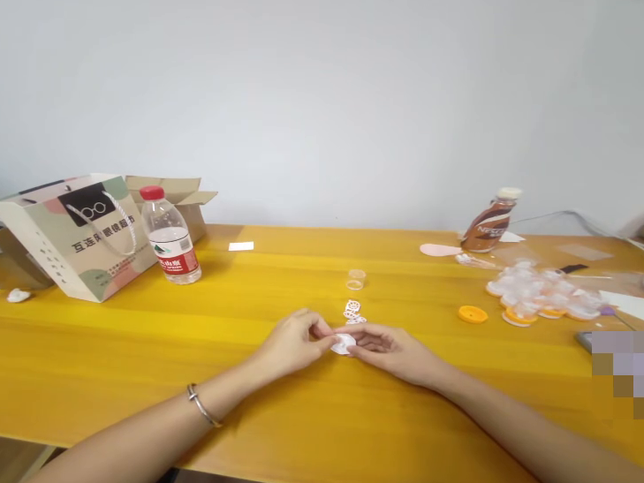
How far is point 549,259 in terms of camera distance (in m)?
0.625

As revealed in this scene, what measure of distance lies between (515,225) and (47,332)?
1.096m

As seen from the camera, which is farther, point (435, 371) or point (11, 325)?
point (11, 325)

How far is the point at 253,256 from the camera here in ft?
1.867

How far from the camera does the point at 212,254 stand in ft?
1.872

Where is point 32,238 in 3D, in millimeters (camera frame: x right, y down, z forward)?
(-398, -7, 320)

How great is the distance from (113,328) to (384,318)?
400 millimetres

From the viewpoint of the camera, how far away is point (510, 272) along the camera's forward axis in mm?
504

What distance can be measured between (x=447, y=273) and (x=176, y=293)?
0.496m

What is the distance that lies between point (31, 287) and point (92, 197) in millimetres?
283

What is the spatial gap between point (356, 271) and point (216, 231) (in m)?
0.392

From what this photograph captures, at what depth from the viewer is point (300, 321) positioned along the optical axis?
1.022 feet

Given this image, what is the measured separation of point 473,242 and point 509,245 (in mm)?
94

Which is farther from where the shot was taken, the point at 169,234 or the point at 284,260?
the point at 284,260

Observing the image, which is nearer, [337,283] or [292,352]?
[292,352]

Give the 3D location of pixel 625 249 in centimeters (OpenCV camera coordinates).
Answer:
(60.9, 2.5, 69.4)

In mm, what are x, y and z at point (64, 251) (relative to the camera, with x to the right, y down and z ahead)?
(-363, 17, 335)

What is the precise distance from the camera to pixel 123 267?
0.437 meters

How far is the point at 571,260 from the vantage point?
0.630 meters

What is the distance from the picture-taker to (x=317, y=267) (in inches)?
21.51

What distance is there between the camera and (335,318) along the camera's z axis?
41.4 cm
